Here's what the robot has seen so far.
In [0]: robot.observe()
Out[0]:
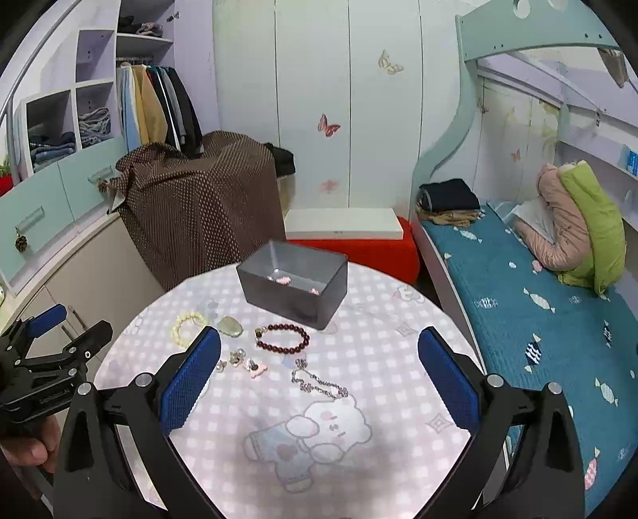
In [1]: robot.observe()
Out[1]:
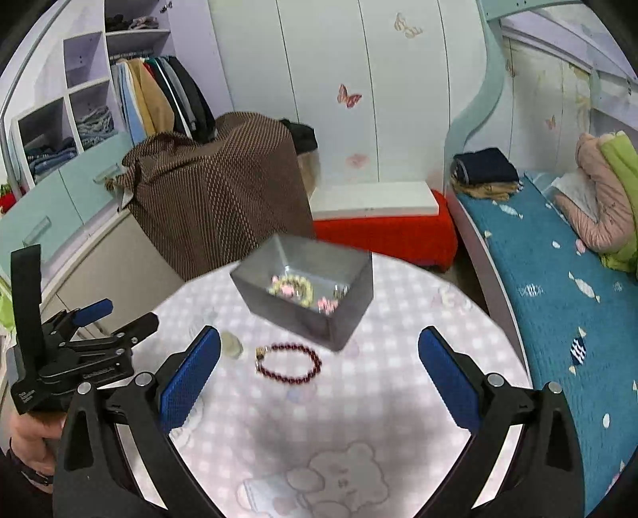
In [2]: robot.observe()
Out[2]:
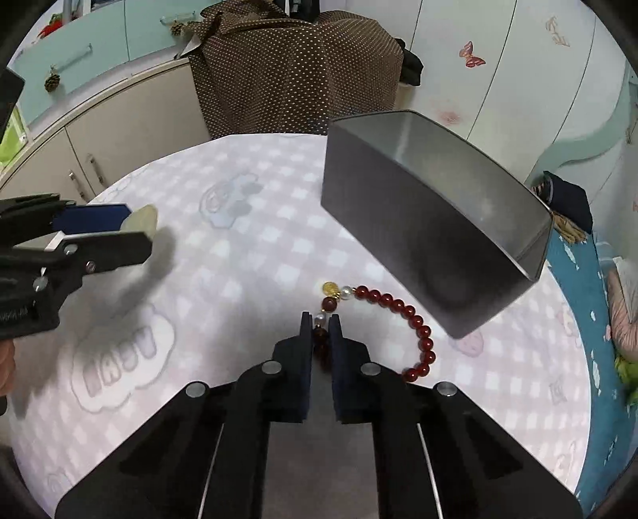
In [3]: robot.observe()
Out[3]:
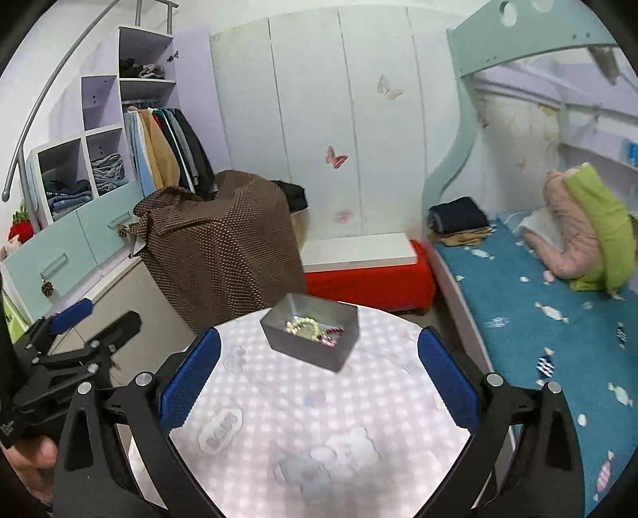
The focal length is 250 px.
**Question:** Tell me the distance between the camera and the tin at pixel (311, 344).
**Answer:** I'd estimate 35.1 cm.

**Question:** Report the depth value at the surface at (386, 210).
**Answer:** 140.9 cm from the camera.

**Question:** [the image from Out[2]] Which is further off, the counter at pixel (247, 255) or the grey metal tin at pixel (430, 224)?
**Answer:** Farther: the counter

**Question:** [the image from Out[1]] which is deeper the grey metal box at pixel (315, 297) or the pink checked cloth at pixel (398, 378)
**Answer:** Probably the grey metal box.

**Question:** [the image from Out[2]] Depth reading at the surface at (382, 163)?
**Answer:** About 11.5 cm from the camera.

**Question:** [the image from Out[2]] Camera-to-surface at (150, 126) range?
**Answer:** Close to 52.4 cm.

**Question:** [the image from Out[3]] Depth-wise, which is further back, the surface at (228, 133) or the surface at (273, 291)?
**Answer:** The surface at (228, 133), by depth.

